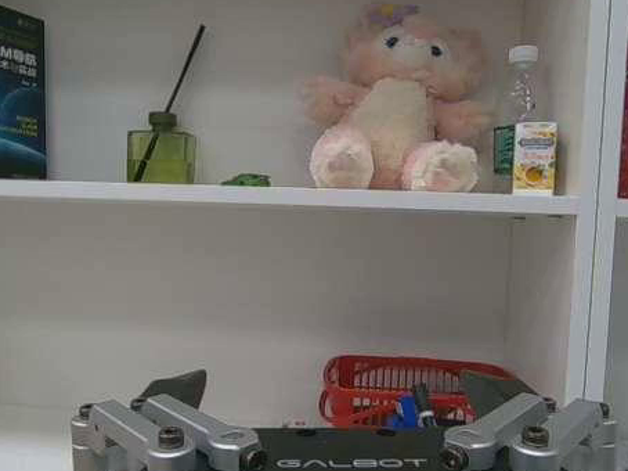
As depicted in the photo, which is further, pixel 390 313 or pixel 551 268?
pixel 390 313

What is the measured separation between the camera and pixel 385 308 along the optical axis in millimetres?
807

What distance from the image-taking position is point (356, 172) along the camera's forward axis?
1.990ft

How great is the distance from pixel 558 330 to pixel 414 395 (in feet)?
0.571

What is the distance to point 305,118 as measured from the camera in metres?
0.809

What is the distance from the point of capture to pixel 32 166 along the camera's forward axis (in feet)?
2.657

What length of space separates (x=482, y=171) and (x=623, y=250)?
0.266 metres

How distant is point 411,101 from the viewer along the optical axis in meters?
0.695

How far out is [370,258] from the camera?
2.650 ft

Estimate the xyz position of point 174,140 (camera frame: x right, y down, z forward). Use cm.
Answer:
(-20.0, -13.6, 78.7)

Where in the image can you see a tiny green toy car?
[246, 179]

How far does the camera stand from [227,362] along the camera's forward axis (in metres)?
0.827

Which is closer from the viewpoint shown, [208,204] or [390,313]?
[208,204]

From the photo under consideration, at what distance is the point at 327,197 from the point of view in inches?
22.57

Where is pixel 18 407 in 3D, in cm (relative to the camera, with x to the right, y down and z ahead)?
(-46.8, 27.3, 84.2)

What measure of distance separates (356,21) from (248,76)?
0.579 feet

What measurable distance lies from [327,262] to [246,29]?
0.365 meters

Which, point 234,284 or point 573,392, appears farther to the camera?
point 234,284
